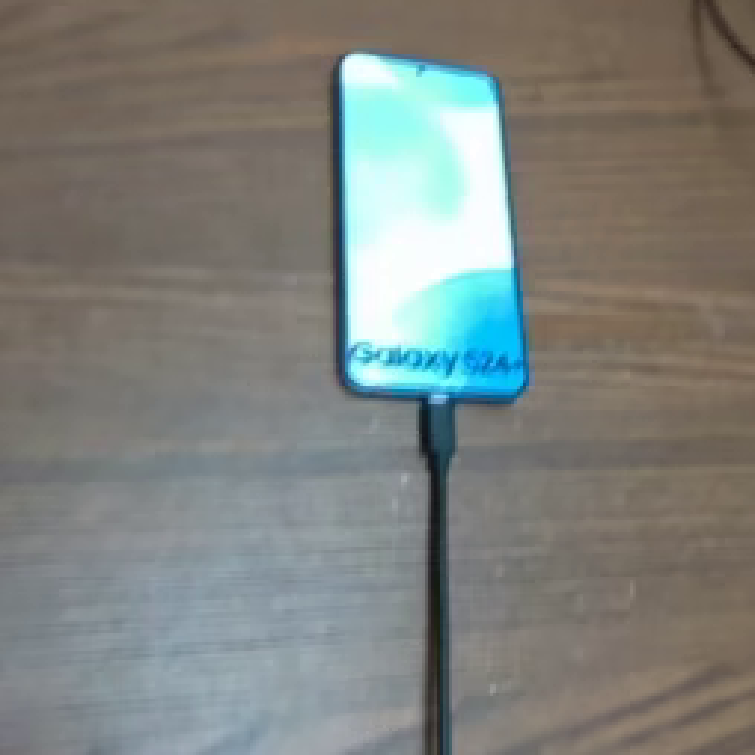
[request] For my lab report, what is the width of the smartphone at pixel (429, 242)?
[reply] About 0.074 meters
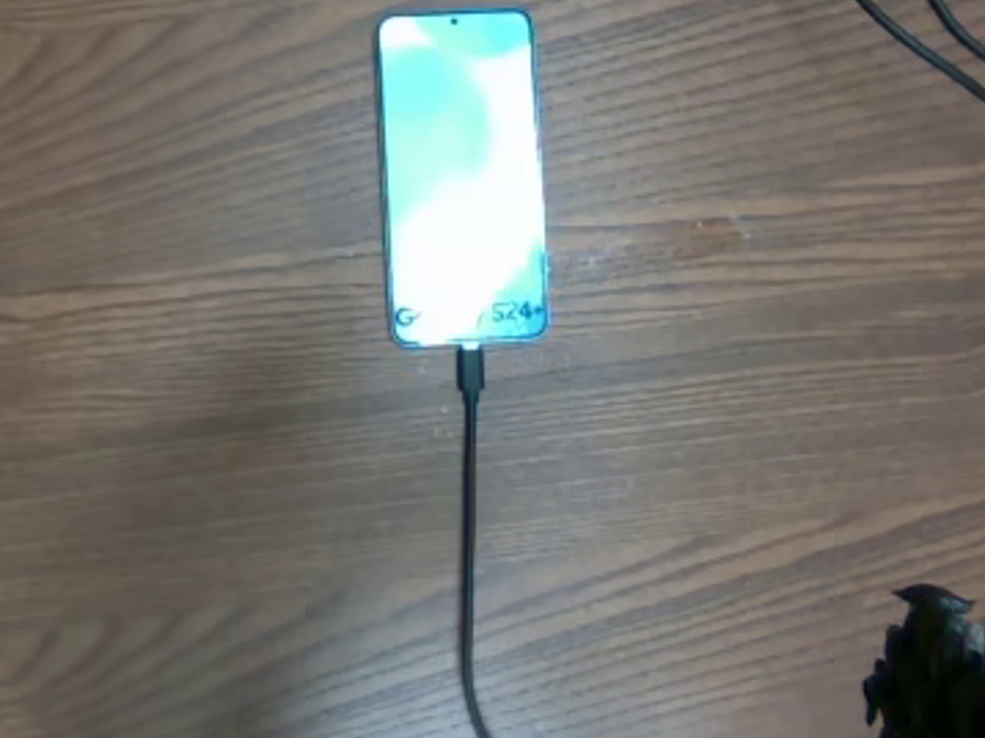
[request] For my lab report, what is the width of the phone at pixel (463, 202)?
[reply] About 0.074 meters
